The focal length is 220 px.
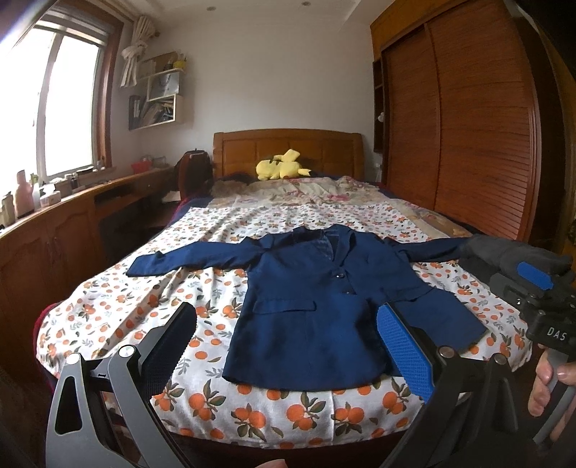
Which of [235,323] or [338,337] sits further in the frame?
[235,323]

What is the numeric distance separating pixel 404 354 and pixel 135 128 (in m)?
2.53

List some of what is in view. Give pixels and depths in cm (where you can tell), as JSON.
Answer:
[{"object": "wooden wardrobe", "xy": [468, 126]}, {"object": "navy blue jacket", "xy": [317, 292], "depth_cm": 51.4}, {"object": "desk", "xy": [72, 223]}, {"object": "yellow plush toy", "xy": [281, 169], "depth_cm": 185.7}, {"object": "bed", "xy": [144, 306], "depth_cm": 43.2}]

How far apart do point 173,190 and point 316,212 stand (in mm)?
1453

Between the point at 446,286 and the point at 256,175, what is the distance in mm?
1829

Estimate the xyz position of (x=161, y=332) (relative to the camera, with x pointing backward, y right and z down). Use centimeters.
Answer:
(-8.1, -5.5, 4.0)

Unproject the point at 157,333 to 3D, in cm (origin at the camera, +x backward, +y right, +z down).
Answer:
(-8.0, -5.7, 4.0)

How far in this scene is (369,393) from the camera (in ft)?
0.82

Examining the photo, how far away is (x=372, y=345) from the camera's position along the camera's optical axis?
1.067 ft

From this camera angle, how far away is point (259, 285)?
0.54m

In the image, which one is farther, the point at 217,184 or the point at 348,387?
the point at 217,184

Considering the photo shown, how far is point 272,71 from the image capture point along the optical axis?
1754 millimetres

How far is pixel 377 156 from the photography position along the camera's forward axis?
2140 millimetres

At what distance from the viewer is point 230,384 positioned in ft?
0.89

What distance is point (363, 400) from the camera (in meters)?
0.24

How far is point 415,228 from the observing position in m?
0.86

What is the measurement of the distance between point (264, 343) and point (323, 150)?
2.01m

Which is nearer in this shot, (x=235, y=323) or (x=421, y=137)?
(x=235, y=323)
